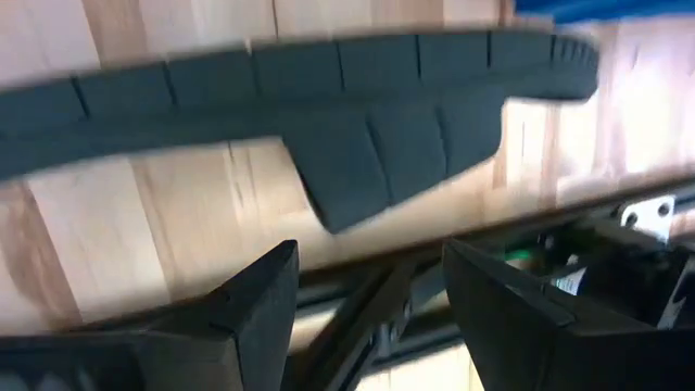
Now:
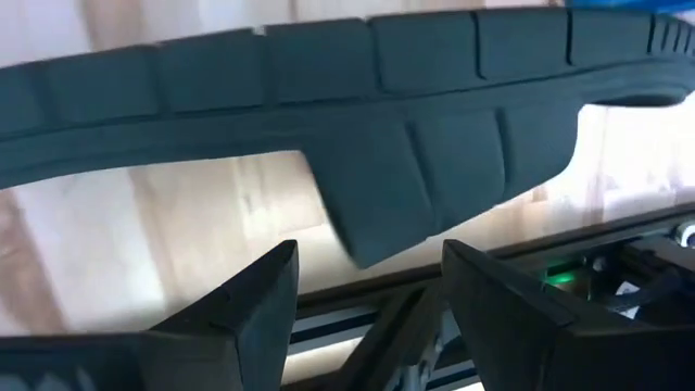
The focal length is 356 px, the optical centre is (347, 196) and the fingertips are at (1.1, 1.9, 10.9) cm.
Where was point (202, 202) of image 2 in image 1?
[198, 192]
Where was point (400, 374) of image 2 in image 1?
[371, 334]
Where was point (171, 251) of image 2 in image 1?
[170, 236]
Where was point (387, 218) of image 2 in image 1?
[352, 192]
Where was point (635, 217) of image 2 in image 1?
[584, 201]
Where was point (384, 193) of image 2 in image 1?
[349, 172]
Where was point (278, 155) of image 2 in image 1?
[265, 150]
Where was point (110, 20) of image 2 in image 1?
[113, 27]
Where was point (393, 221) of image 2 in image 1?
[358, 194]
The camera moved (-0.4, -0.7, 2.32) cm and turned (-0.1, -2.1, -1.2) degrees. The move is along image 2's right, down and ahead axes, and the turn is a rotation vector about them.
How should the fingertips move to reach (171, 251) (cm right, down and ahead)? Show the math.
Match in image 1: (170, 236)
Lens distortion: small
Without the rotation = (170, 236) rotated by (0.1, 2.1, 1.2) degrees = (185, 231)
Disparity in y = 231 − 251 = -20 px
Pixels from centre = 231 − 196 = 35 px
Depth = (focal length × move down − pixels from centre × move ahead) / disparity = (356 × (-0.7) − 35 × 2.32) / (-20) = (-249.2 − 81.2) / (-20) = -330.4 / (-20) = 16.5 cm
Right of the camera ≈ -8.3 cm
Down from the camera ≈ 2.6 cm
From the fingertips = (right, down, depth) − fingertips = (-8.3, 2.6, 16.5) − (1.1, 1.9, 10.9) = (-9.4, 0.7, 5.6) cm
Between the fingers? no
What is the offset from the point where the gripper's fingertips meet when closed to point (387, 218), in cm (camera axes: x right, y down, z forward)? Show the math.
Match in image 1: (352, 192)
Lens distortion: small
Without the rotation = (352, 192) rotated by (0.1, 2.1, 1.2) degrees = (365, 192)
Disparity in y = 192 − 218 = -26 px
Pixels from centre = 192 − 196 = -4 px
Depth = (focal length × move down − pixels from centre × move ahead) / disparity = (356 × (-0.7) − (-4) × 2.32) / (-26) = (-249.2 − (-9.28)) / (-26) = -239.92 / (-26) = 9.2 cm
Right of the camera = (x − centre x) × depth / focal length = (387 − 347) × 9.2 / 356 = 1.0 cm
Down from the camera = (y − centre y) × depth / focal length = (218 − 196) × 9.2 / 356 = 0.6 cm
From the fingertips = (right, down, depth) − fingertips = (1.0, 0.6, 9.2) − (1.1, 1.9, 10.9) = (-0.1, -1.3, -1.7) cm
Between the fingers? maybe
